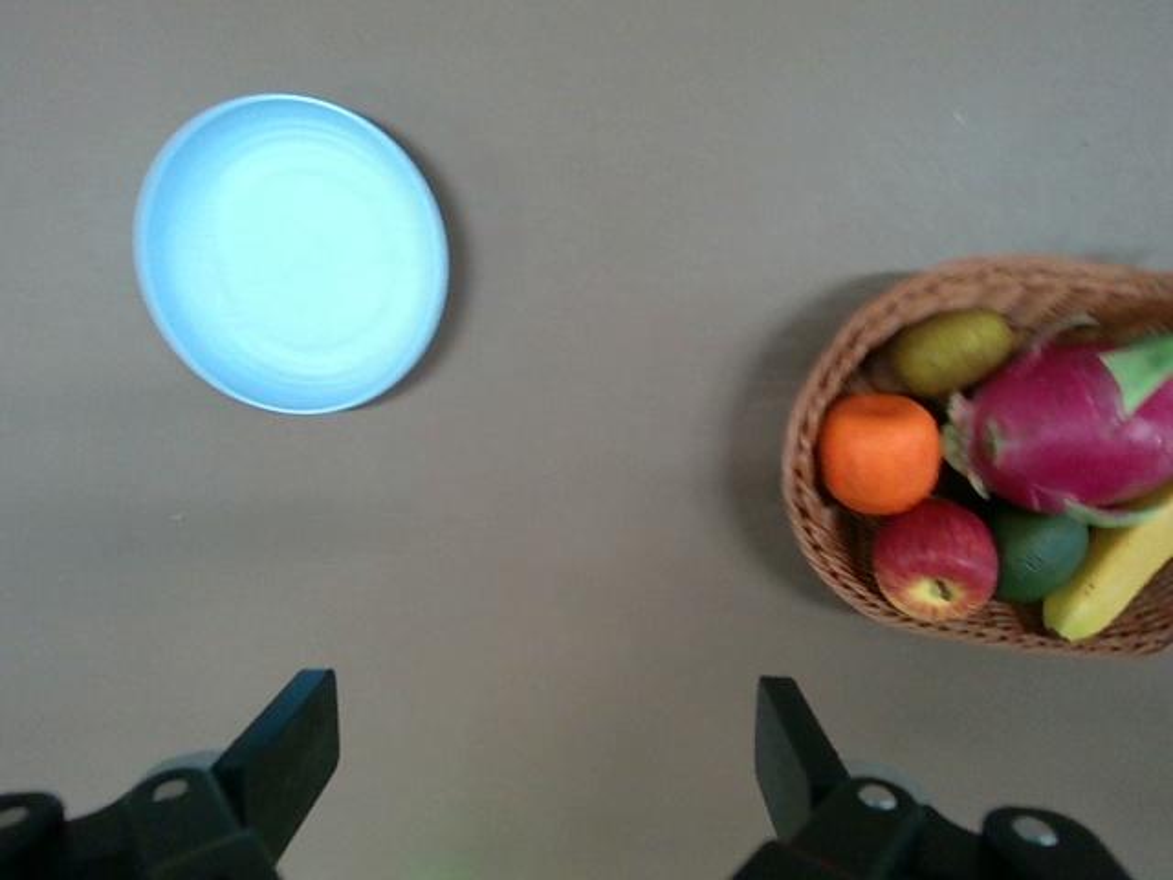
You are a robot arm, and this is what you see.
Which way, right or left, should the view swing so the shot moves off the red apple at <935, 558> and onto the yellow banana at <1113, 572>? right
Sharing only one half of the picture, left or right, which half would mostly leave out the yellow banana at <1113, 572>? left
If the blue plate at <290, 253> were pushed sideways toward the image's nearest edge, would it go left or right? left
